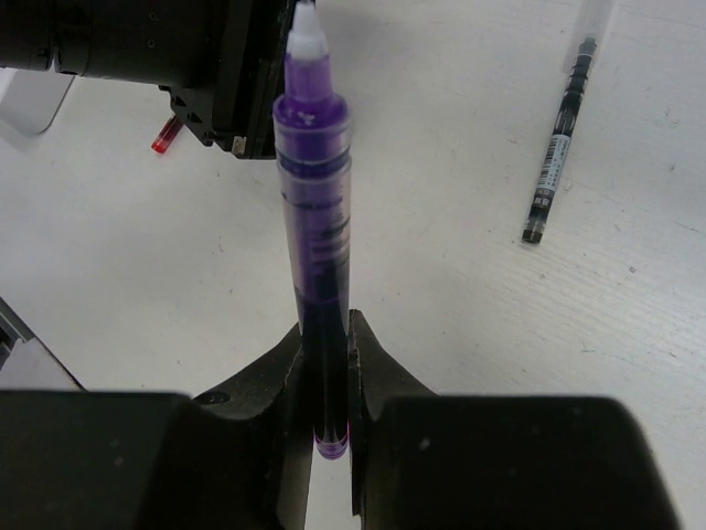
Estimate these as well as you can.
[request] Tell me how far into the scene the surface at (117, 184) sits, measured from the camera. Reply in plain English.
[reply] The range from the camera to the surface at (117, 184) is 365 mm.
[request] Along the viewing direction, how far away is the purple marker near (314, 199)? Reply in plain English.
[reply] The purple marker near (314, 199) has a depth from the camera of 61 mm.
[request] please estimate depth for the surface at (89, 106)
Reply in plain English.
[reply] The camera sees the surface at (89, 106) at a depth of 396 mm.
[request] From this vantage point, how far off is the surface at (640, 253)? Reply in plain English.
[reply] The surface at (640, 253) is at a depth of 210 mm.
